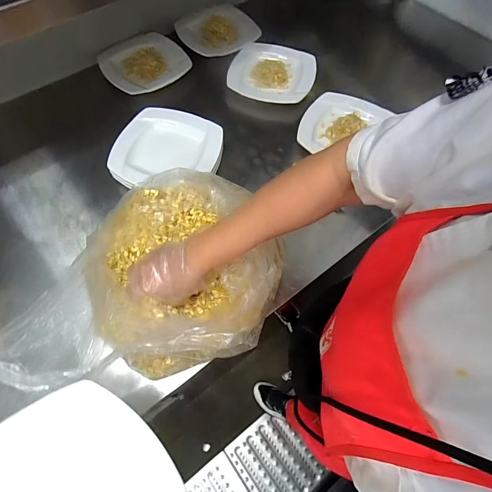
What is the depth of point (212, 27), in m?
0.758
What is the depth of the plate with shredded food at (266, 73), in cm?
72.7
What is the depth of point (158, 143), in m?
0.630
